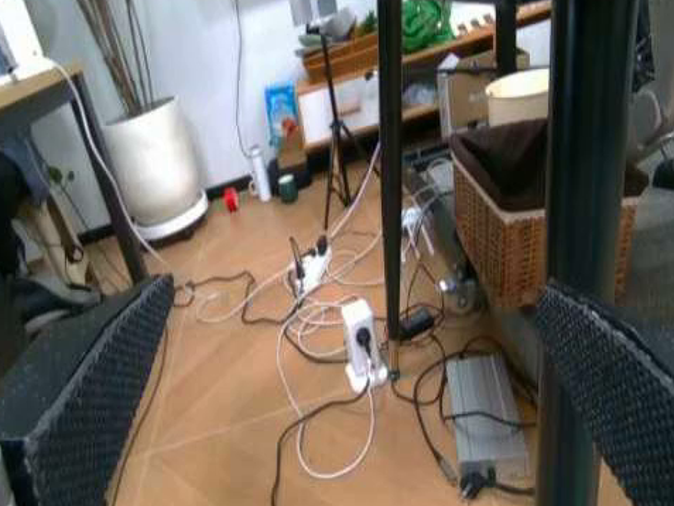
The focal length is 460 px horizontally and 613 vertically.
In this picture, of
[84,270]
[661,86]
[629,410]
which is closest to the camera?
[629,410]

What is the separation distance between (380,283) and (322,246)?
0.926ft

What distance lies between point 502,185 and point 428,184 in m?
0.385

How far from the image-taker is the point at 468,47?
7.362 feet

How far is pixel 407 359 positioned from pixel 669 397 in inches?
46.11

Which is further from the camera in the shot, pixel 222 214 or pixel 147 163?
pixel 222 214

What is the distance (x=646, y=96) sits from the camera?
3.546 feet

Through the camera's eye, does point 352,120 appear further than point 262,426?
Yes

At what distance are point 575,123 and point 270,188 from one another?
2.198 m

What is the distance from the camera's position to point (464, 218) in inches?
49.51

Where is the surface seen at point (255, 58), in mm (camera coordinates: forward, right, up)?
(2454, -433, 773)

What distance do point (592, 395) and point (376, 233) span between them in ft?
5.664

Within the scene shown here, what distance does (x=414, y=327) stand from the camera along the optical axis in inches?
51.10

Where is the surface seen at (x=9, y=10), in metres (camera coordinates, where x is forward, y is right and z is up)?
(1.187, -0.862, 0.478)

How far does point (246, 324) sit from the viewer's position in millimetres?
1550

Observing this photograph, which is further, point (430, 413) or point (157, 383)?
point (157, 383)

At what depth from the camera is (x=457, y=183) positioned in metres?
1.298

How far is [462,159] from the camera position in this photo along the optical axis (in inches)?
46.69

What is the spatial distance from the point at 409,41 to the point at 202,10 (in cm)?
105.5

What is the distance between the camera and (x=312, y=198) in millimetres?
2285

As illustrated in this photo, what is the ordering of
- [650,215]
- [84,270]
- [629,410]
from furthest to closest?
[84,270] → [650,215] → [629,410]

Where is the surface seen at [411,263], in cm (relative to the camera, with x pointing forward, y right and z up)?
(158.1, 25.8, -2.8)

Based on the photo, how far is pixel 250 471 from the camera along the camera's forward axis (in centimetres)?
105.5
